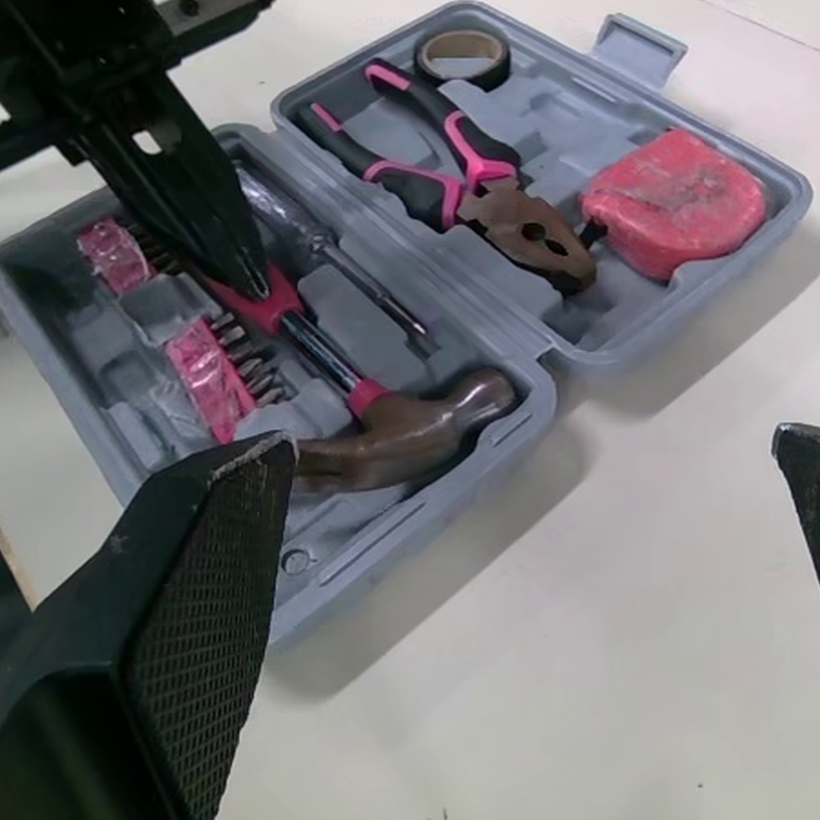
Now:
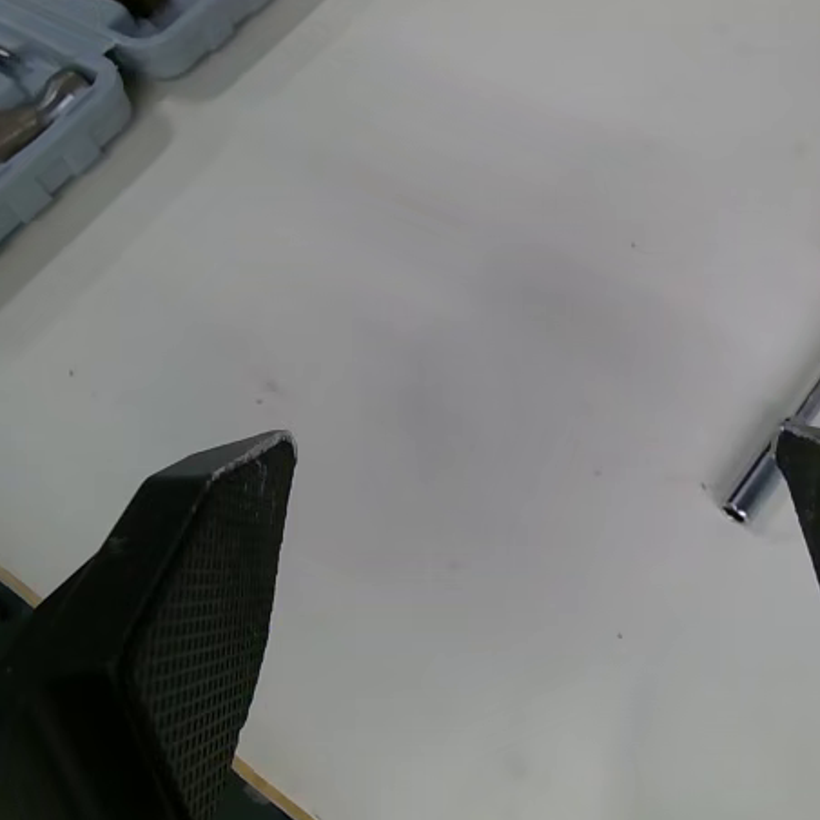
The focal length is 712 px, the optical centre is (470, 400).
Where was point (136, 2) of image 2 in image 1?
[572, 288]
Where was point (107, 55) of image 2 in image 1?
[541, 360]
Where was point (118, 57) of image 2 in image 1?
[553, 364]
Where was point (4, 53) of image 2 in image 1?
[419, 328]
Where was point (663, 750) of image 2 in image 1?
out of view
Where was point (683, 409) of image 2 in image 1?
out of view
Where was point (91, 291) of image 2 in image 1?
[489, 690]
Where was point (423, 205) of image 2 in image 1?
out of view
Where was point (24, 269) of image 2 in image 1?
[406, 628]
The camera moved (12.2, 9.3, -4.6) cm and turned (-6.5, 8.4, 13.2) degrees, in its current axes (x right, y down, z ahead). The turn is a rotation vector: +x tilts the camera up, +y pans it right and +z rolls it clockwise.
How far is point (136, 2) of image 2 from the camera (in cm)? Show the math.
Same point in image 1: (572, 288)
Lens distortion: small
Without the rotation = (572, 288) rotated by (6.5, -8.4, -13.2) degrees = (431, 196)
Parallax in x = 431 - 136 = 295 px
Pixels from centre = 431 - 470 = -39 px
Depth = (focal length · move right - pixels from centre · move ahead) / parallax = (712 · 12.2 - (-39) · (-4.6)) / 295 = (8686.4 - 179.4) / 295 = 8507 / 295 = 28.8 cm
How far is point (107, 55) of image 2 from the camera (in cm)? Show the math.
Same point in image 1: (541, 360)
Lens distortion: small
Without the rotation = (541, 360) rotated by (6.5, -8.4, -13.2) degrees = (417, 276)
Parallax in x = 417 - 107 = 310 px
Pixels from centre = 417 - 470 = -53 px
Depth = (focal length · move right - pixels from centre · move ahead) / parallax = (712 · 12.2 - (-53) · (-4.6)) / 310 = (8686.4 - 243.8) / 310 = 8442.6 / 310 = 27.2 cm
